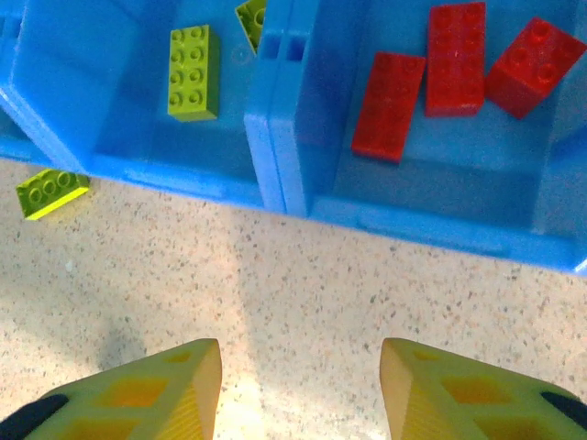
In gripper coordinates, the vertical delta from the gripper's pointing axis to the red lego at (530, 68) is 0.06 m up.
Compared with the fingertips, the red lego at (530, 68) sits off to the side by 0.12 m right.
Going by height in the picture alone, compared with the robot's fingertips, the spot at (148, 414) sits lower.
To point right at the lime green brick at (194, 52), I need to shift 0.07 m left and 0.07 m up.
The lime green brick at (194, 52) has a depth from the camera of 0.26 m.
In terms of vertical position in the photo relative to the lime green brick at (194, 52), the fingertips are further down.
